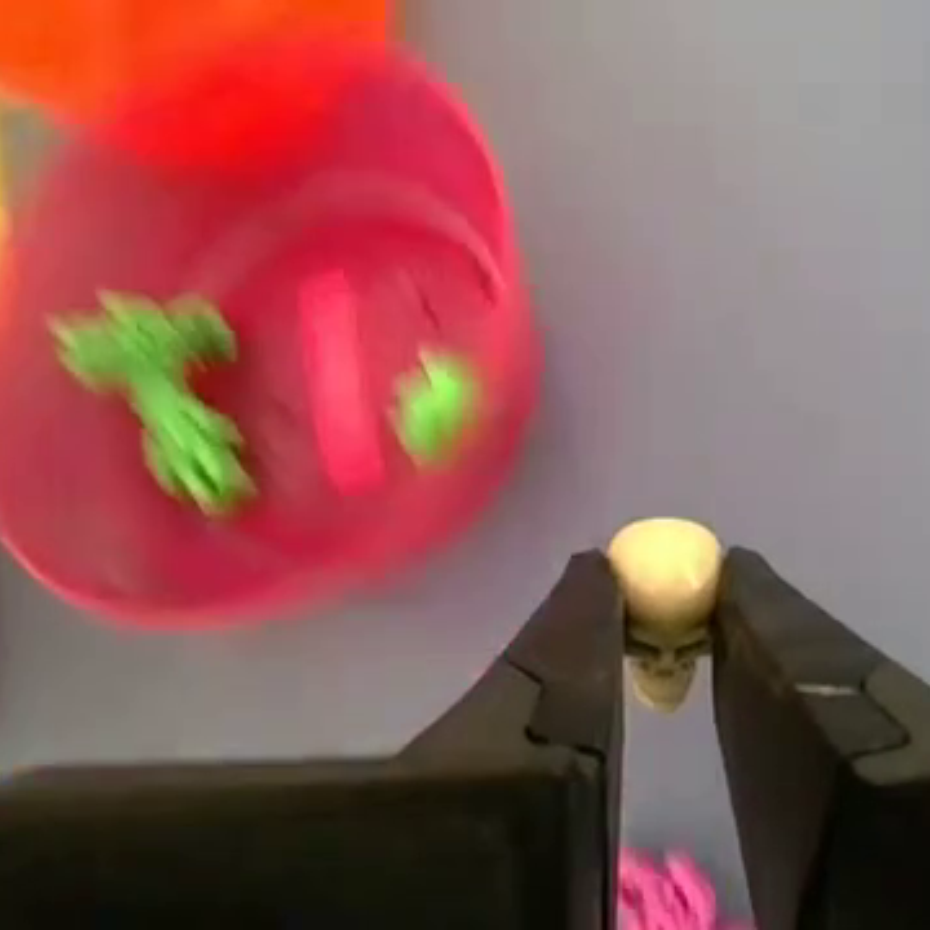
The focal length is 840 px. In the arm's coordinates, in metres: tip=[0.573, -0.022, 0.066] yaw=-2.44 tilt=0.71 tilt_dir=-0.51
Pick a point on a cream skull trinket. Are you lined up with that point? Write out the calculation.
Cream skull trinket: pixel (665, 600)
Going straight down, the gripper lands at: (666, 604)
Gap right in the picture ≈ 0.002 m
Gap up in the picture ≈ -0.001 m
Picture right, in the arm's axes = (cos(yaw), sin(yaw)) = (cos(-2.44), sin(-2.44)) = (-0.764, -0.645)
Picture up, in the arm's axes = (-sin(yaw), cos(yaw)) = (0.645, -0.764)
Move = gap right × picture right + gap up × picture up = 0.002 × (-0.764, -0.645) + (-0.001) × (0.645, -0.764) = (-0.002, -0.001) m
New position = tip + move = (0.573, -0.022) + (-0.002, -0.001) = (0.571, -0.023) m
Length of the move = √((-0.002)² + (-0.001)²) = 0.002 m
Lined up (within 0.02 m)? 0.002 < 0.02, so yes
